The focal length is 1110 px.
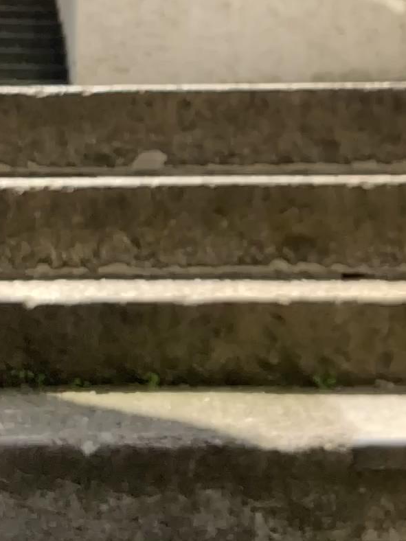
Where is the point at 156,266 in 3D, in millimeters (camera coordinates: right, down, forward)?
(-85, -9, 2045)

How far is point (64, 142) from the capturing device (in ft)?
7.55

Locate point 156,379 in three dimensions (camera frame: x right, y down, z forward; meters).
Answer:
(-0.07, 0.17, 1.81)

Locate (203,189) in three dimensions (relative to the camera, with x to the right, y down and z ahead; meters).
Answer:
(0.00, -0.15, 2.06)

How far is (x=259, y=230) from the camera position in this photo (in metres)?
2.06

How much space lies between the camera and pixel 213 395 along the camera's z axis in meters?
1.75

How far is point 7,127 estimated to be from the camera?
2.30 m

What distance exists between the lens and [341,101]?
2.27 metres

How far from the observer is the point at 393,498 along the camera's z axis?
1.54 metres

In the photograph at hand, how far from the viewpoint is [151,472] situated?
153 cm

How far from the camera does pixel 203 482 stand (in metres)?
1.53

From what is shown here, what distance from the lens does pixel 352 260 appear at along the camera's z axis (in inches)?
81.0
